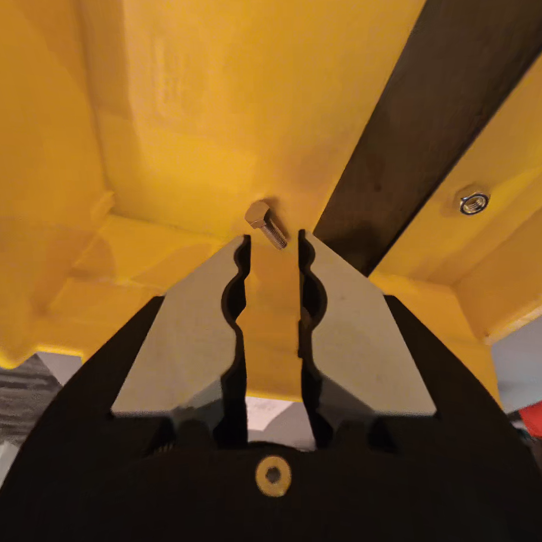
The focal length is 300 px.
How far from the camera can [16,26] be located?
9.8 cm

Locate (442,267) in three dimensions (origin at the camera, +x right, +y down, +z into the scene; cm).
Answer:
(13.1, -0.3, 22.6)

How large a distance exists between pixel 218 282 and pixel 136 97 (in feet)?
0.36

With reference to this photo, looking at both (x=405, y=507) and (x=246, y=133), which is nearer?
(x=405, y=507)

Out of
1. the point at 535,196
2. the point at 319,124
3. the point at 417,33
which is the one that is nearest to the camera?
the point at 417,33

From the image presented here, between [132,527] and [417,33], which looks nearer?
[132,527]

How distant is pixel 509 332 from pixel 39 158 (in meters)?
0.28

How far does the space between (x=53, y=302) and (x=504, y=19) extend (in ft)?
0.67

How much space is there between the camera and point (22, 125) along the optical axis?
11.1cm

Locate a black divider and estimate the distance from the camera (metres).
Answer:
(460, 95), 0.085 metres

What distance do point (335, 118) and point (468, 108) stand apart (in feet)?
0.25

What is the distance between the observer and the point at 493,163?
16.3 centimetres

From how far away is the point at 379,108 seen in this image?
0.14 meters

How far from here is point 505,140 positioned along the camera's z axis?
0.15 meters

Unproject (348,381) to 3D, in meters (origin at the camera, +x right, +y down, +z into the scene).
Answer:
(0.018, 0.025, 0.068)

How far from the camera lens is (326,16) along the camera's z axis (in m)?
0.12

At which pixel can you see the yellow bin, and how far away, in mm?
(189, 83), 140 mm

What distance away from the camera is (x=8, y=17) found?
3.69 inches

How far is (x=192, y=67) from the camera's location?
0.14 metres
